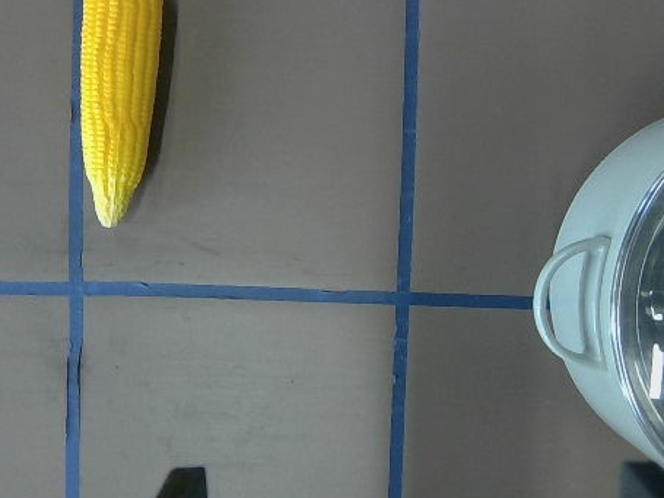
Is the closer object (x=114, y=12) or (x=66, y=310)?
(x=114, y=12)

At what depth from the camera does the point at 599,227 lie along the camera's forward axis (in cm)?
38.7

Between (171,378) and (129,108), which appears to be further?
(171,378)

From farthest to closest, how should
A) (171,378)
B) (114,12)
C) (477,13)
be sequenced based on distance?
(171,378), (477,13), (114,12)

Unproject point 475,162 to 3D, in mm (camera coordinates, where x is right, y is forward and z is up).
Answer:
(104, 484, 62)

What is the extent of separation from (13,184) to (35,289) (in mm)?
79

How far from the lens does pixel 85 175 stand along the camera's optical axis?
503 mm

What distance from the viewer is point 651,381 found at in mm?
360

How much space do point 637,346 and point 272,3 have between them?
0.34 meters

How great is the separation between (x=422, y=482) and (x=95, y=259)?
11.53 inches

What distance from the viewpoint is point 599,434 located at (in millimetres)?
491

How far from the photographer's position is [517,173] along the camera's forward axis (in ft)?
1.58

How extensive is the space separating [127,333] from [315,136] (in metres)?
0.20

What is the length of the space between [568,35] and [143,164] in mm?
316

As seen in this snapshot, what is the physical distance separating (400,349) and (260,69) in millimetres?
229

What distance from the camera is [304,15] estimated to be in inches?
19.08

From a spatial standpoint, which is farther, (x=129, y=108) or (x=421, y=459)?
(x=421, y=459)

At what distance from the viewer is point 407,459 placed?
50.1 centimetres

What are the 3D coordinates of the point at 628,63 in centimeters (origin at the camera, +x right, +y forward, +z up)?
(21.2, 47.3, 13.3)

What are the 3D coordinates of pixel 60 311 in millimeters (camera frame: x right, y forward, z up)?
(-201, 510, -46)

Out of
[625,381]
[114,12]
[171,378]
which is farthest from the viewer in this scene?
[171,378]

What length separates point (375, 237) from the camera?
1.614 ft

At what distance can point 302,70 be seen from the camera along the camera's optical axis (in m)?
0.49
